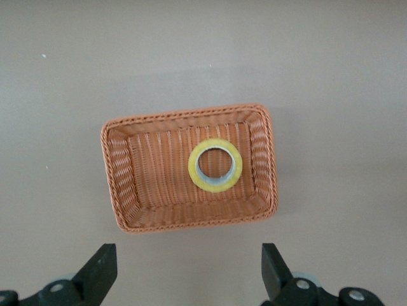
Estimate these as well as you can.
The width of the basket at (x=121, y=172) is 0.24m.
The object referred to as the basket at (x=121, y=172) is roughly 0.33m long.
